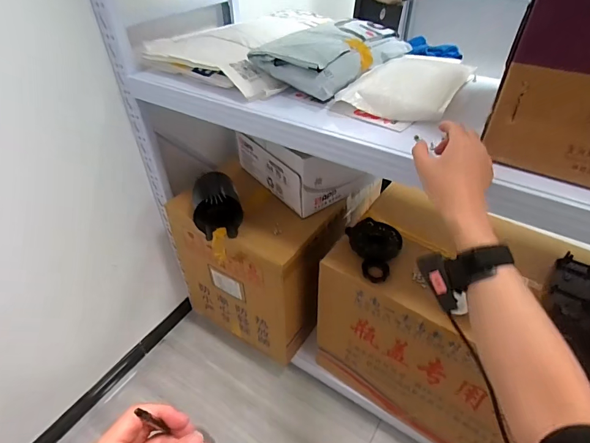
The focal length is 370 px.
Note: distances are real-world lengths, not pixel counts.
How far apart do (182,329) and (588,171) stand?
1.319 m

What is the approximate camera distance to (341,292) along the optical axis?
2.828ft

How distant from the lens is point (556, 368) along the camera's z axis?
13.30 inches

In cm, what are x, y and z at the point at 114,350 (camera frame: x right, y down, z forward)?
(-58.7, 42.0, 119.6)

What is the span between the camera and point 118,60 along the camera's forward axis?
2.747 ft

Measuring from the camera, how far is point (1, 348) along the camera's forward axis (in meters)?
0.888

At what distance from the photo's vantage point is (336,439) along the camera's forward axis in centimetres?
108.4

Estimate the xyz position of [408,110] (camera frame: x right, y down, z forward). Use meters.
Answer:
(0.190, -0.186, 0.617)

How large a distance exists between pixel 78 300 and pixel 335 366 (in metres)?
0.759

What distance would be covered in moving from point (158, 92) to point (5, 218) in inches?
17.07

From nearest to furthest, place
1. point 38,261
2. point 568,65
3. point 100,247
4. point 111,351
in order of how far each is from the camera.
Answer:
point 568,65 → point 38,261 → point 100,247 → point 111,351

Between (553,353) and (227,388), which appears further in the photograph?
(227,388)

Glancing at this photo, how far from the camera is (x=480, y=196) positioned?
0.443m

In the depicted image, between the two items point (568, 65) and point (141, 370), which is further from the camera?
point (141, 370)

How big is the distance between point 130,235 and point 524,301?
1.014m

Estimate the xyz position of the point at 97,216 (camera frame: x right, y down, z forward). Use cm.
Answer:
(-53.7, -1.2, 99.9)

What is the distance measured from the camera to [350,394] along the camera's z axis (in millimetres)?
1146

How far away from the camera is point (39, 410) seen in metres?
1.018

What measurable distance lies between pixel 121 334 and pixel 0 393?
33.5cm

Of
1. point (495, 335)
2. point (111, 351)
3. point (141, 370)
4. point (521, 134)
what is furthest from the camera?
point (141, 370)

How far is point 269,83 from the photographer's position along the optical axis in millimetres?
733

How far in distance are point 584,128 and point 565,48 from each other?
99 mm

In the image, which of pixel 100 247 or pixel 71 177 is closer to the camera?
pixel 71 177
